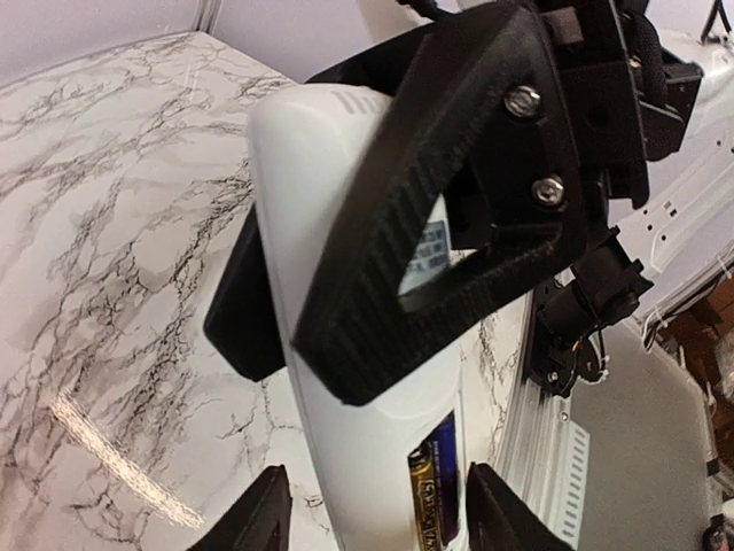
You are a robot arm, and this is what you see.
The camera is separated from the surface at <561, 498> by 31 cm.
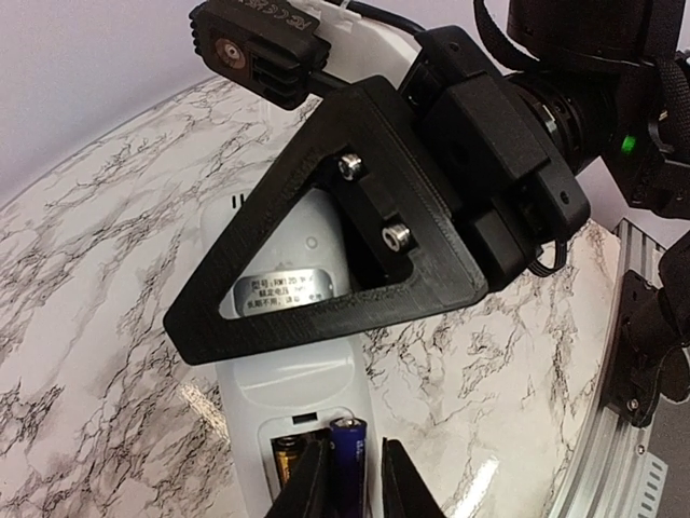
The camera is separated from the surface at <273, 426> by 9 cm.
